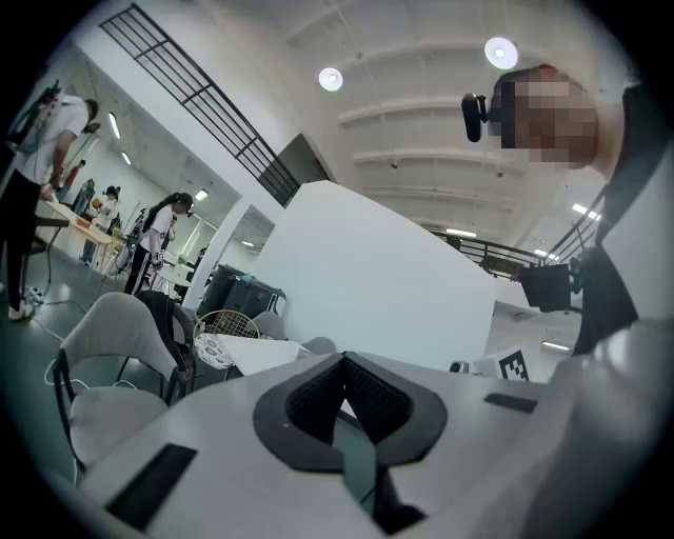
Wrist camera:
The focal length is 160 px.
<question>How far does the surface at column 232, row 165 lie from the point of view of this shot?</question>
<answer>It's 7.7 feet away.</answer>
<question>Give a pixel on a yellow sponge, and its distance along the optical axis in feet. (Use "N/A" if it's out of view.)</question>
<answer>N/A</answer>
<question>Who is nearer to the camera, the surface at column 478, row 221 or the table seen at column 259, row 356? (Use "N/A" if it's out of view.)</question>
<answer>Going with the table seen at column 259, row 356.</answer>
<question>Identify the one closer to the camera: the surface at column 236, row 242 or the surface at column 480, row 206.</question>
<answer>Going with the surface at column 480, row 206.</answer>
